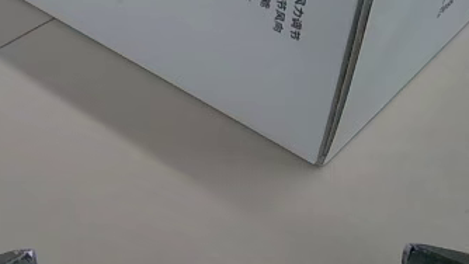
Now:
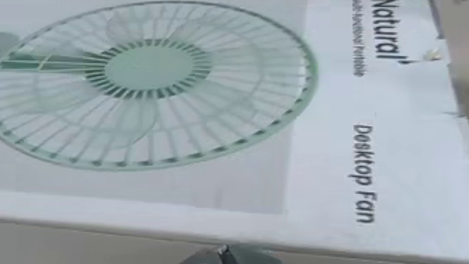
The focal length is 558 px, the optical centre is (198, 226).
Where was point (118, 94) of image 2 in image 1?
out of view
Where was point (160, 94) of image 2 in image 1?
out of view
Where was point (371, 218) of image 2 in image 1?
out of view
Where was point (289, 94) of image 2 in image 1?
out of view
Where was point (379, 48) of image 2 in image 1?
out of view
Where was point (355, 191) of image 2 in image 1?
out of view
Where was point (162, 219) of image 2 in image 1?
out of view
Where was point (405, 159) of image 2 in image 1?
out of view
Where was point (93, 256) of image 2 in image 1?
out of view
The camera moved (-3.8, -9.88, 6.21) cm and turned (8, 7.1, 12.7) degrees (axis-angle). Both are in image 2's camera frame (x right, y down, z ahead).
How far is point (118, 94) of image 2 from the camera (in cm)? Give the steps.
Match in image 1: out of view, so can't triangulate
Estimated depth ≈ 17.1 cm
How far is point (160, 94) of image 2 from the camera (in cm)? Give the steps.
Match in image 1: out of view, so can't triangulate
Estimated depth ≈ 16.9 cm
